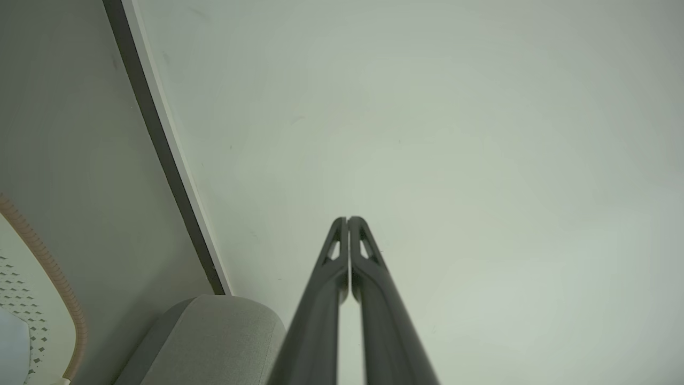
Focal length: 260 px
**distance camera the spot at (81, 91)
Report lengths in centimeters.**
45.9 cm from the camera.

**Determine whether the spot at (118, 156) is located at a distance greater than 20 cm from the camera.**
Yes.

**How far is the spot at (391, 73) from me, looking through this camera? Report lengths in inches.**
I'd estimate 21.3 in.

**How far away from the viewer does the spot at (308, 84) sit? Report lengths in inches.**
21.9 in, roughly.

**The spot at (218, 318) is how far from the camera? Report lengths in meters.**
0.625 m.

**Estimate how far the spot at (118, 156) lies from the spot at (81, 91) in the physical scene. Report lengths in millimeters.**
They're about 141 mm apart.

